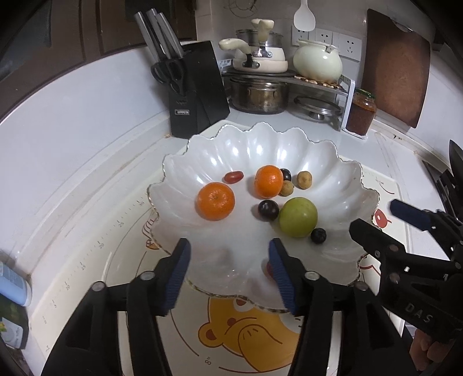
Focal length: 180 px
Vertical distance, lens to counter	0.20 metres
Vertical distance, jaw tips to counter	0.08 metres
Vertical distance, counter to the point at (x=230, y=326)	0.00 metres
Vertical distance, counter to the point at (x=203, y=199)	0.04 metres
